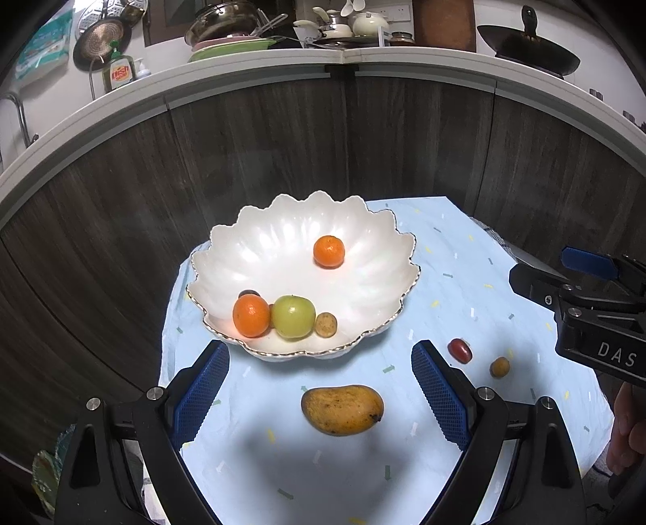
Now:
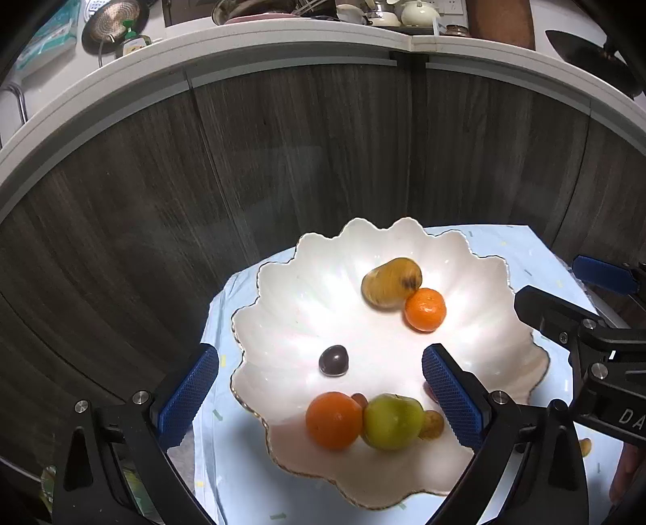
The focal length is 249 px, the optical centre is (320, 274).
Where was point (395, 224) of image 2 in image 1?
[310, 196]
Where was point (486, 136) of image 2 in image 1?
[405, 127]
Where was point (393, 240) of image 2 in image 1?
[310, 208]
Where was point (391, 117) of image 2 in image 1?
[326, 121]
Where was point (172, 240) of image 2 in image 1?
[155, 221]
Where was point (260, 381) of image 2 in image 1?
[207, 293]
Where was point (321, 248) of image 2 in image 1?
[257, 216]
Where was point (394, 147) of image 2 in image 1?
[331, 145]
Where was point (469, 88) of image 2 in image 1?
[389, 88]
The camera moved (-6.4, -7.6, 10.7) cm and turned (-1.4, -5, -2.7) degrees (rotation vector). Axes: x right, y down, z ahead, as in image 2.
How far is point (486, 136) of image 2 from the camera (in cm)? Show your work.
Same point in image 1: (405, 127)
Lens distortion: too large to triangulate
Depth ≈ 34.1 cm
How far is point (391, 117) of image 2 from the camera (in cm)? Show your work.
Same point in image 1: (326, 121)
Lens distortion: too large to triangulate
Depth ≈ 42.3 cm
